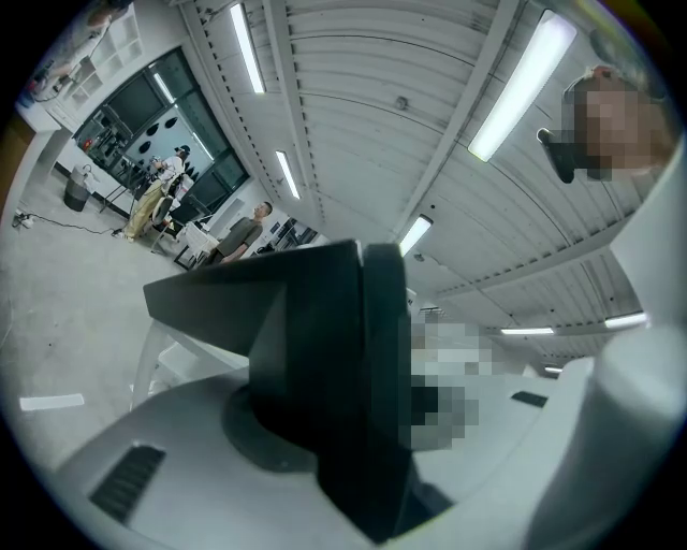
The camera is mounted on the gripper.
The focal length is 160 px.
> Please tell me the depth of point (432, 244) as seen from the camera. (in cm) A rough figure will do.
250 centimeters
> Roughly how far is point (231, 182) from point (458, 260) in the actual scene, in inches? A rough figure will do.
203 inches
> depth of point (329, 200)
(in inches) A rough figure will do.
127 inches
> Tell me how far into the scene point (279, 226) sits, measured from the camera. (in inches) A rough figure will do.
203 inches
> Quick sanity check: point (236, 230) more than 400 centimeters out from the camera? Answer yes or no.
no
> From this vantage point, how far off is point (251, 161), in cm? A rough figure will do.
303 centimeters
